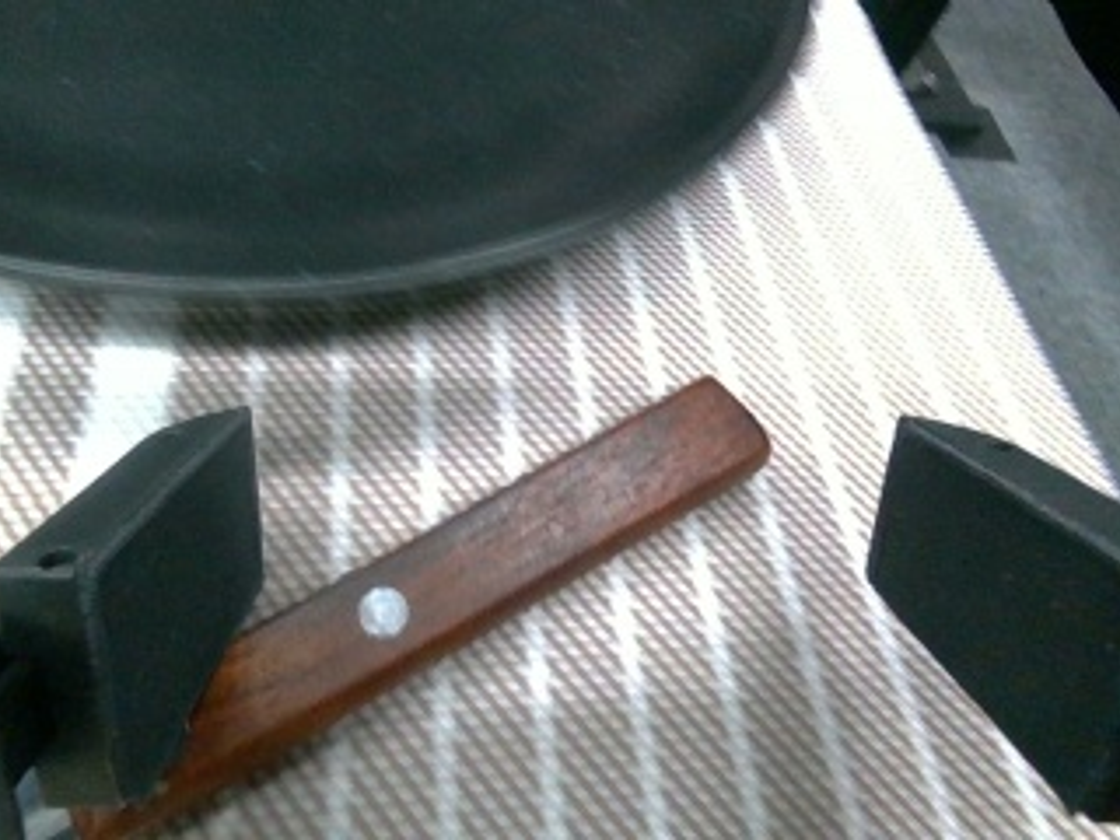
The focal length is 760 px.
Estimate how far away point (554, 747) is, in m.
0.095
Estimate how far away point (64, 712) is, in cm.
6.2
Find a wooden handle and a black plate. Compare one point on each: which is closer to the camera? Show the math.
Wooden handle: pixel (306, 666), depth ≈ 7.9 cm
Black plate: pixel (239, 148), depth ≈ 12.5 cm
Comparison: 7.9 < 12.5
Closer to the camera: wooden handle
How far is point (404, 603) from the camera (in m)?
0.092
